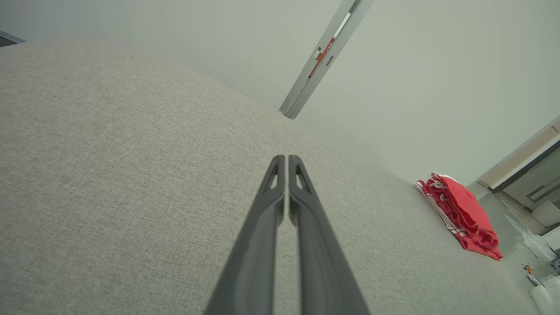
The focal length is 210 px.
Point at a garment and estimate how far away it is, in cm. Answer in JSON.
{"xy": [462, 215], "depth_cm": 44.8}
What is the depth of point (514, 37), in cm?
65.9
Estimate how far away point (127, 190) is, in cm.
18.9
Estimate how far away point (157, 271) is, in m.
0.161
